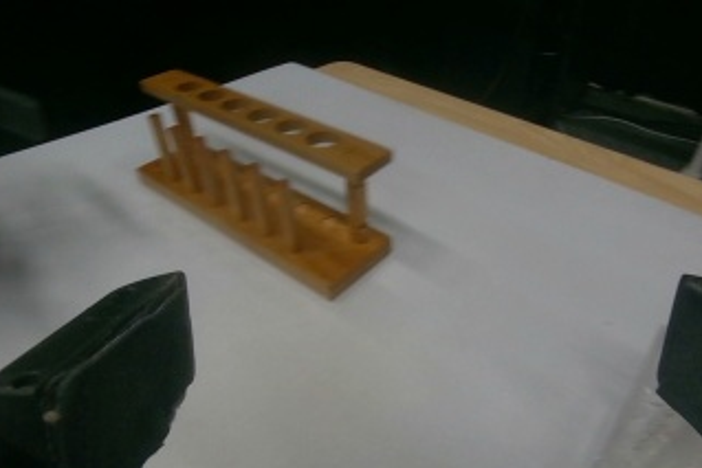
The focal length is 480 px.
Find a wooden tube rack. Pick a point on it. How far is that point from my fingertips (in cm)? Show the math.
Where the fingertips would meet: at (413, 290), depth ≈ 11.2 cm
Wooden tube rack: at (320, 240), depth ≈ 35.0 cm
Forward = object depth - fingertip depth = 35.0 - 11.2 = 23.8 cm
Right of the fingertips ≈ -4.9 cm
Down from the fingertips ≈ -2.3 cm
Distance = sqrt(forward^2 + right^2 + down^2) = sqrt(23.8^2 + (-4.9)^2 + (-2.3)^2) = 24.4 cm
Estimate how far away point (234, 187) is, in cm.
35.0
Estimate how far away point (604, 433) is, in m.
0.250
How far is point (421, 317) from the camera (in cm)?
31.4
